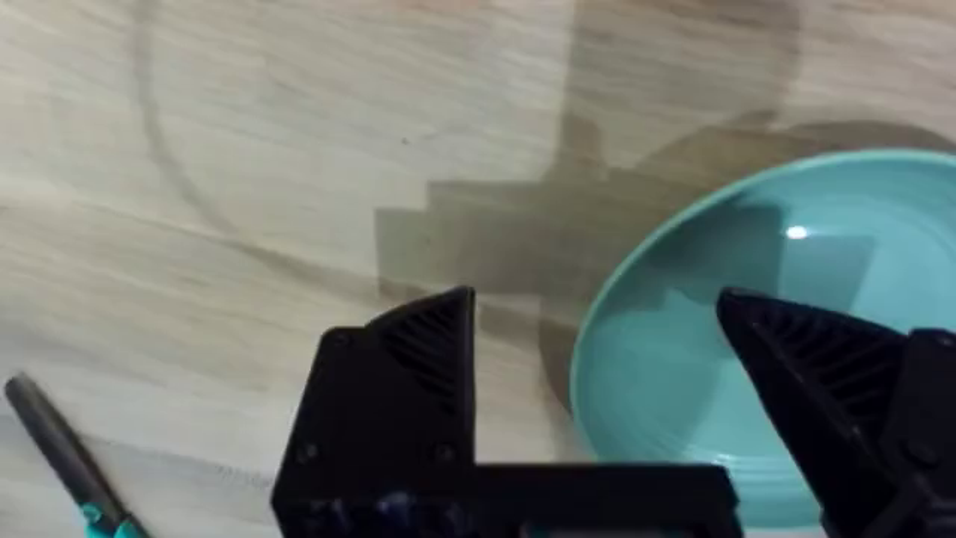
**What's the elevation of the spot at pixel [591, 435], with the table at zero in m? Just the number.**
0.02

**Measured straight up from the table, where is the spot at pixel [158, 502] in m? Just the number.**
0.00

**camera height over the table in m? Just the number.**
0.19

